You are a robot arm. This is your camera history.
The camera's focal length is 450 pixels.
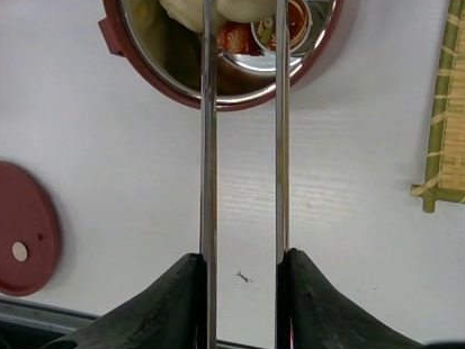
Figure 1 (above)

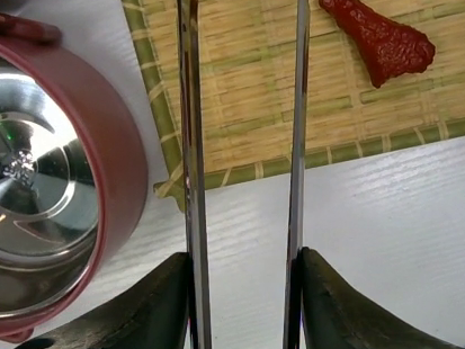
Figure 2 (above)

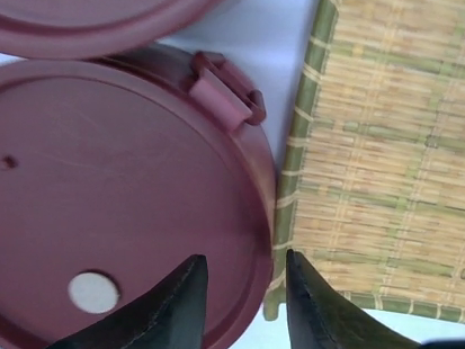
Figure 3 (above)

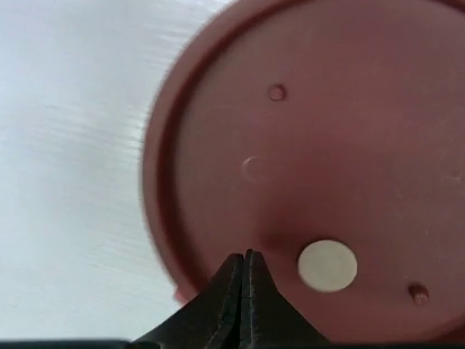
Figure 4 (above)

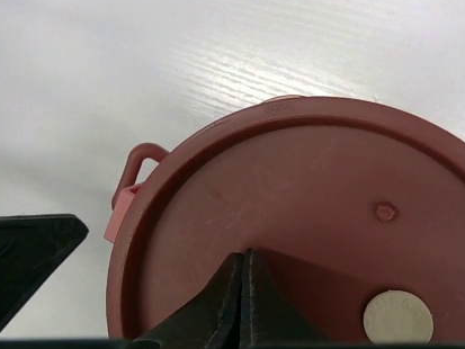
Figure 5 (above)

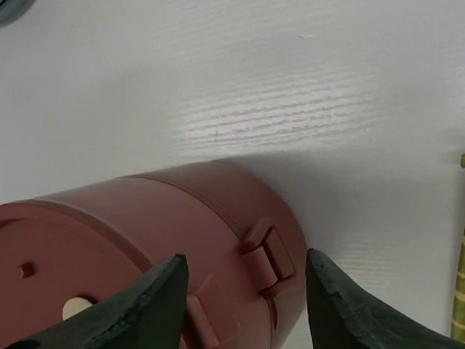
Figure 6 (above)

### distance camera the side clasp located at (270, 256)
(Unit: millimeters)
212

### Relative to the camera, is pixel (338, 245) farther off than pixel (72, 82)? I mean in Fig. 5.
No.

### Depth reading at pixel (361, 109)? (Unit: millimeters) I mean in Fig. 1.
323

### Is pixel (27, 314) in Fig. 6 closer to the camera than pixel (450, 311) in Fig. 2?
Yes.

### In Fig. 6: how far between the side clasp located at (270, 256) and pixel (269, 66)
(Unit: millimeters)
136

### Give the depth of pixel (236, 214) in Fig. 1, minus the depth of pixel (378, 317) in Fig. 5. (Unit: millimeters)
249

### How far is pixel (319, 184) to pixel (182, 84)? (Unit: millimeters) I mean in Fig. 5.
205

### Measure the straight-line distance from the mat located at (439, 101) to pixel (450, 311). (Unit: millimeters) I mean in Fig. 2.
130

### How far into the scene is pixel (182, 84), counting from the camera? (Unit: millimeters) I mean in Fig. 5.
322

